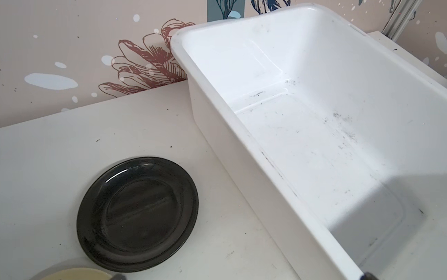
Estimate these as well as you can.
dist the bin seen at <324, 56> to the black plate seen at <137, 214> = 41.9 cm
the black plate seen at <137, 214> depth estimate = 32.3 cm
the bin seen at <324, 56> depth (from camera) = 44.7 cm
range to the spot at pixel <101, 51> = 41.2 cm
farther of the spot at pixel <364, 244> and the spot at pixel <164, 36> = the spot at pixel <164, 36>
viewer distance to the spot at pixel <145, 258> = 28.2 cm
